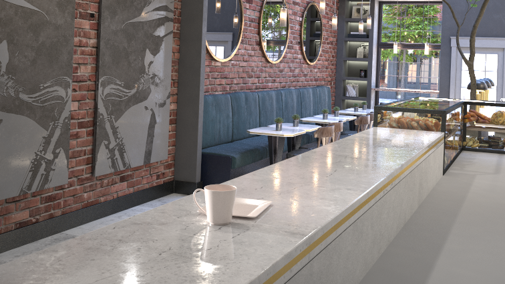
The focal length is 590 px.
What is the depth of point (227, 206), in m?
1.665
